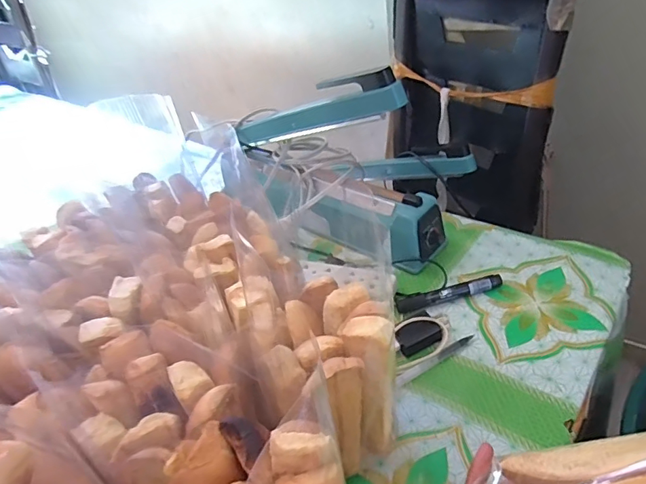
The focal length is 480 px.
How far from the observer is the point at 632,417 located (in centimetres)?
51.3

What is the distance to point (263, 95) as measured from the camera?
4.935 ft

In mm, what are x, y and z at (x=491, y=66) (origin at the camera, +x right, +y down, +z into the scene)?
(283, -295, 782)

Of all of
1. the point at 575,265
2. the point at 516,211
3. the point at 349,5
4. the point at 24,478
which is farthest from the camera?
the point at 349,5

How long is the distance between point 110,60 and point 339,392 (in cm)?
175.7

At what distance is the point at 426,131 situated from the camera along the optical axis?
939 millimetres

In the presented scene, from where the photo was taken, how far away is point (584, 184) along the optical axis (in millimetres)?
1112

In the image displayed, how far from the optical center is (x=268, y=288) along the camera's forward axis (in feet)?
1.467

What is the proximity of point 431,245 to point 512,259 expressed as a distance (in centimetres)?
10.9

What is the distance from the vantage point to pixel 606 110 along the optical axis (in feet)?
3.278

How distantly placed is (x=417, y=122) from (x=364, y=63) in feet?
1.015

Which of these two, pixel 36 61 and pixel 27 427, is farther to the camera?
pixel 36 61

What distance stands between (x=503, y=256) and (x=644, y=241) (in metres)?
0.709

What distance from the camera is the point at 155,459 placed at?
323 millimetres

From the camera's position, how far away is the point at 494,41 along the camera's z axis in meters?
0.753

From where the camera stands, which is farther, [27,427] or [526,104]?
[526,104]

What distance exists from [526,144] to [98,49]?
1562mm

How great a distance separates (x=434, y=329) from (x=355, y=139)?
917mm

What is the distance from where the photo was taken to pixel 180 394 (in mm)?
359

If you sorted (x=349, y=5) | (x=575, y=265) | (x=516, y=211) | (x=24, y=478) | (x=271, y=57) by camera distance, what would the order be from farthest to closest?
1. (x=271, y=57)
2. (x=349, y=5)
3. (x=516, y=211)
4. (x=575, y=265)
5. (x=24, y=478)

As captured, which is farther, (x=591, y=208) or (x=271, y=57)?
(x=271, y=57)

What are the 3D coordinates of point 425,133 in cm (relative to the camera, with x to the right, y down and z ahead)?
(20.7, -21.7, 94.4)

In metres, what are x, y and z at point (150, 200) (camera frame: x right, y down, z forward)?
(-0.204, -0.049, 0.591)
